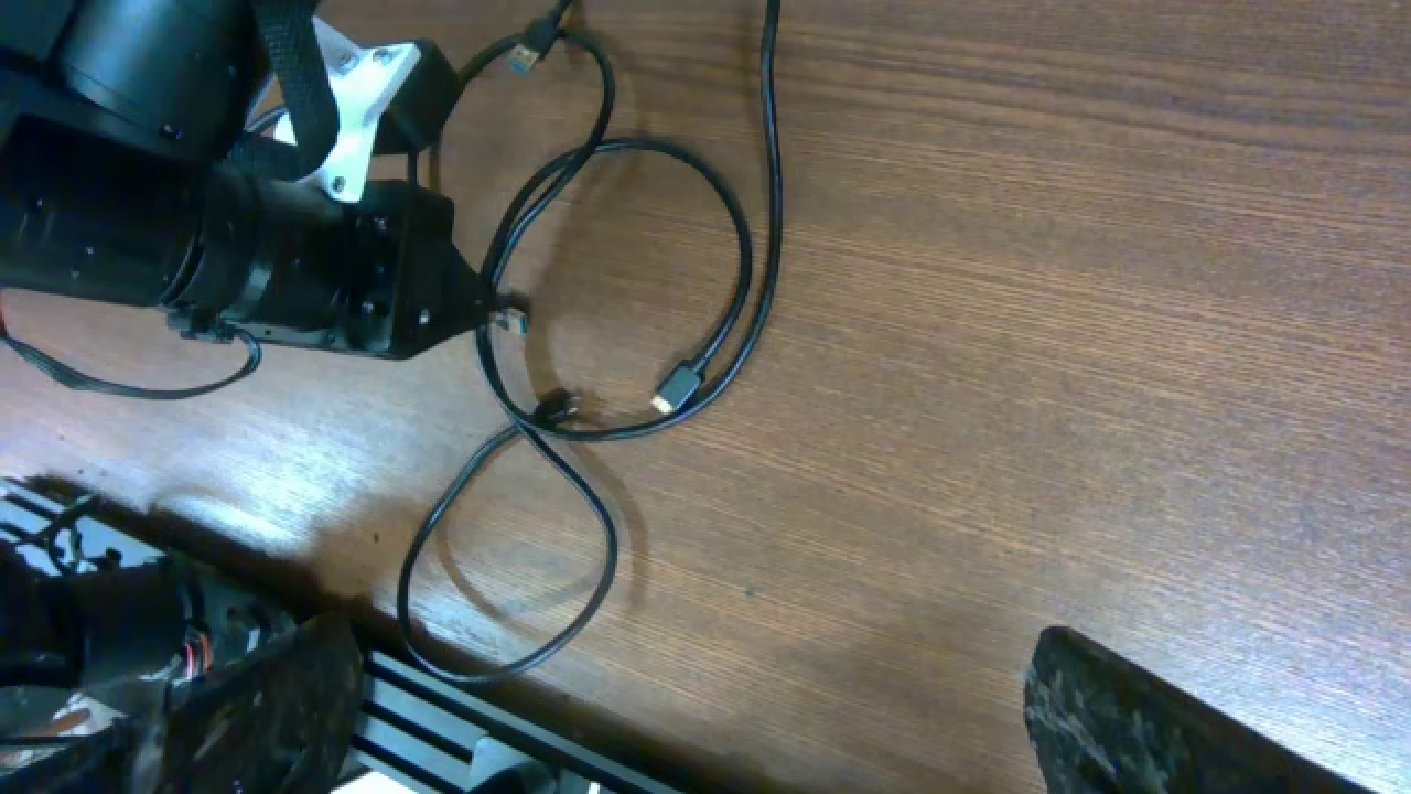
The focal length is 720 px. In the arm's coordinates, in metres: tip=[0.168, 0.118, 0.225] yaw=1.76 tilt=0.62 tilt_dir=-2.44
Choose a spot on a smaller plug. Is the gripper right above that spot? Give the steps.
Smaller plug: pixel (677, 387)
Spot straight below the gripper: (878, 526)
Error right in the image ≈ -0.094 m
Error up in the image ≈ 0.065 m
Image right, in the arm's axes = (cos(yaw), sin(yaw)) = (cos(1.76), sin(1.76)) = (-0.188, 0.982)
Image up, in the arm's axes = (-sin(yaw), cos(yaw)) = (-0.982, -0.188)
Move = error right × image right + error up × image up = -0.094 × (-0.188, 0.982) + 0.065 × (-0.982, -0.188) = (-0.046, -0.105) m
New position = tip + move = (0.168, 0.118) + (-0.046, -0.105) = (0.122, 0.013) m
Length of the move = √((-0.046)² + (-0.105)²) = 0.115 m
Lined up (within 0.02 m)? 0.115 ≥ 0.02, so no
